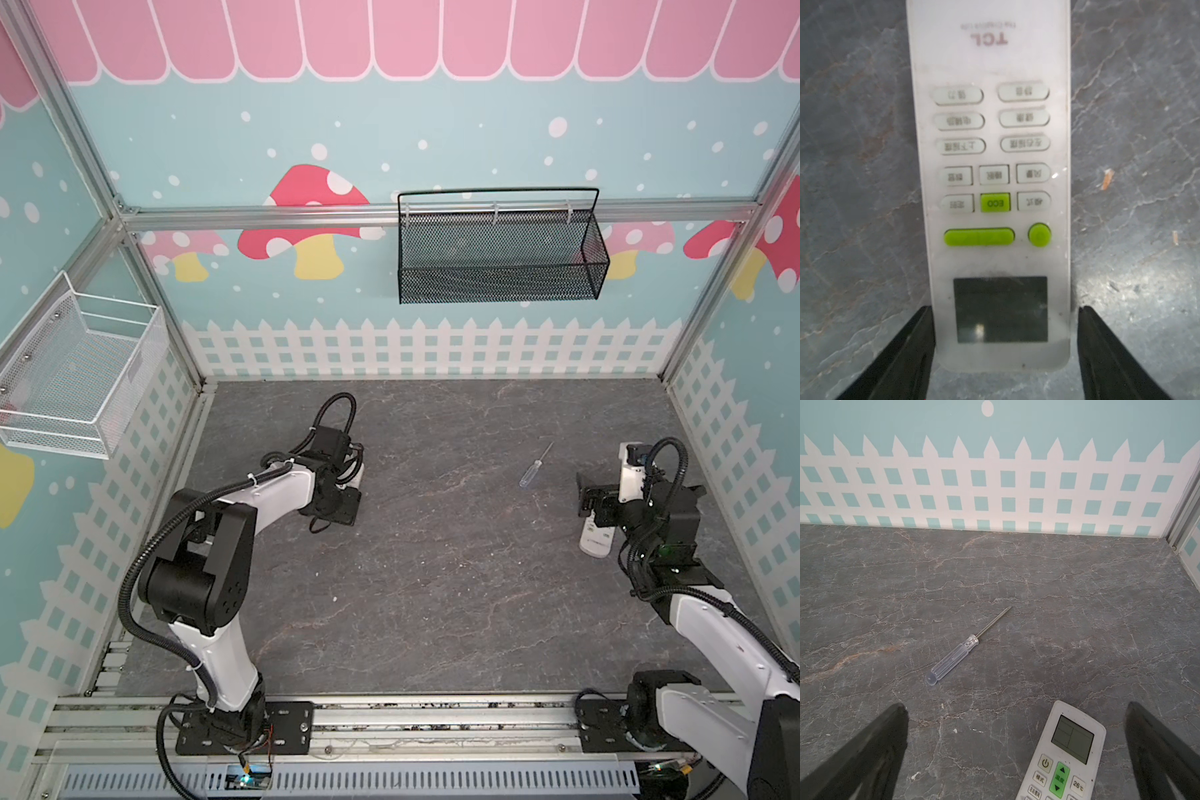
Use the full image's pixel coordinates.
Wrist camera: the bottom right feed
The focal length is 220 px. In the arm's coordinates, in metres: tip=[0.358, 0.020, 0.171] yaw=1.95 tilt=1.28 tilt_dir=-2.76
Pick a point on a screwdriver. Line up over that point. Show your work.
Screwdriver: at (955, 657)
Spot straight below the gripper: (1015, 786)
Gap right in the picture ≈ -0.073 m
Gap up in the picture ≈ 0.116 m
Picture right, in the arm's axes = (cos(yaw), sin(yaw)) = (cos(1.95), sin(1.95)) = (-0.370, 0.929)
Picture up, in the arm's axes = (-sin(yaw), cos(yaw)) = (-0.929, -0.370)
Move = gap right × picture right + gap up × picture up = -0.073 × (-0.370, 0.929) + 0.116 × (-0.929, -0.370) = (-0.081, -0.111) m
Target = tip + move = (0.358, 0.020) + (-0.081, -0.111) = (0.277, -0.091) m
Length of the move = √((-0.081)² + (-0.111)²) = 0.137 m
Lined up to begin with (within 0.02 m)? 0.137 ≥ 0.02, so no
